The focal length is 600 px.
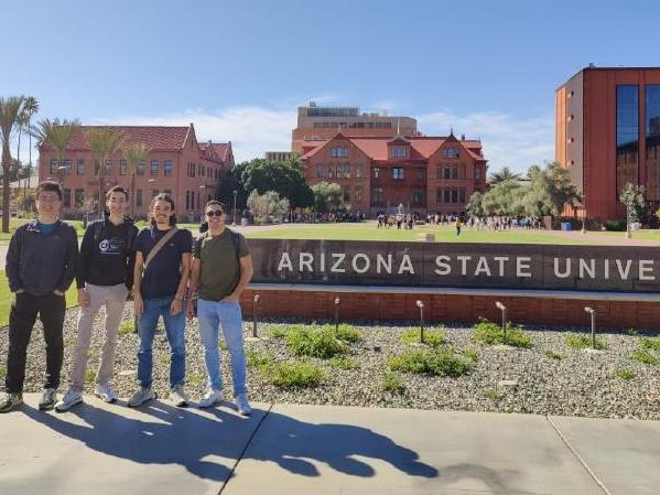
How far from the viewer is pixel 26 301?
540cm

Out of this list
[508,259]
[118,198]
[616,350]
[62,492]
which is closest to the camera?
[62,492]

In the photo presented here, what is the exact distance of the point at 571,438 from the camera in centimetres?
480

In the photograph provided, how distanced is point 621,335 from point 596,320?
0.77 metres

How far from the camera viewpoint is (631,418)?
17.6ft

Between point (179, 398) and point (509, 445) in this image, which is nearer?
point (509, 445)

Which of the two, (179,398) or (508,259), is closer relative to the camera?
(179,398)

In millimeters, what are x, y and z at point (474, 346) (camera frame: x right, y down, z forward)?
(2050, 1408, 8500)

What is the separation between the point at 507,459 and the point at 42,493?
10.3 feet

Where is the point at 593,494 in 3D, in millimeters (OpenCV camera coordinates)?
(1687, 1581, 3815)

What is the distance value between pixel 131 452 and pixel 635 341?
7564mm

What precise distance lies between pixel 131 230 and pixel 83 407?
1.66 m

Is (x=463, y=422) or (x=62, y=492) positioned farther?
(x=463, y=422)

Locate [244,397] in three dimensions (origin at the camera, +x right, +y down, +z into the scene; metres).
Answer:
(-0.77, 1.34, 5.40)

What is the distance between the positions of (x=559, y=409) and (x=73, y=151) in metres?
83.6

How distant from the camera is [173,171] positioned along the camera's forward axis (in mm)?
78106

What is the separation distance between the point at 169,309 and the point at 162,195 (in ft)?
3.55

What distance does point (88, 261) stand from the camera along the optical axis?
557 centimetres

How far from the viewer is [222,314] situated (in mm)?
5409

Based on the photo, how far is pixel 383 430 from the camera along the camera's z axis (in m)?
4.96

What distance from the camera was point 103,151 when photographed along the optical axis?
58.7 m

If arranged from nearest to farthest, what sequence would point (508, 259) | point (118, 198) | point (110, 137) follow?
point (118, 198)
point (508, 259)
point (110, 137)

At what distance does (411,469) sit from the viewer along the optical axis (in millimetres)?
4185
